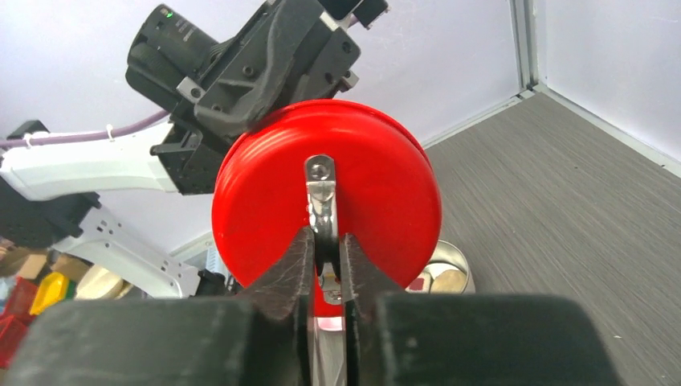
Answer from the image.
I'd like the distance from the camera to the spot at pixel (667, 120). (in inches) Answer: 19.6 inches
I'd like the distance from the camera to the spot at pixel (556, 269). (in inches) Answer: 18.8 inches
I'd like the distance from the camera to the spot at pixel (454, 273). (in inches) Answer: 19.4 inches
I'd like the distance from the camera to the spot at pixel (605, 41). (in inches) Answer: 21.4 inches
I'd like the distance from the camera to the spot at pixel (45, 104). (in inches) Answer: 24.7 inches
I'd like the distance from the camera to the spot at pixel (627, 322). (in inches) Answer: 15.9 inches
